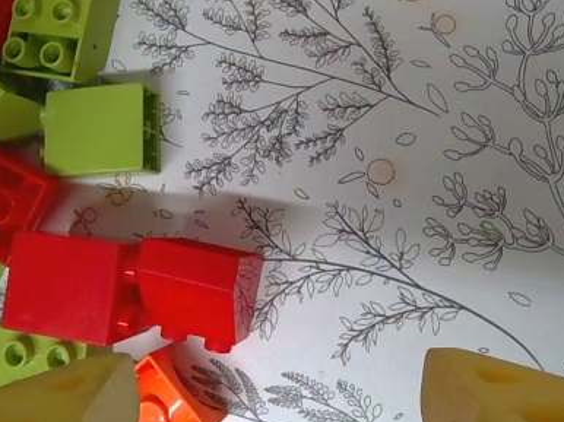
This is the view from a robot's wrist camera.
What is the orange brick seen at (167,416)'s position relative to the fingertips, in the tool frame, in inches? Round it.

left: 1 in, then down: 3 in, then forward: 2 in

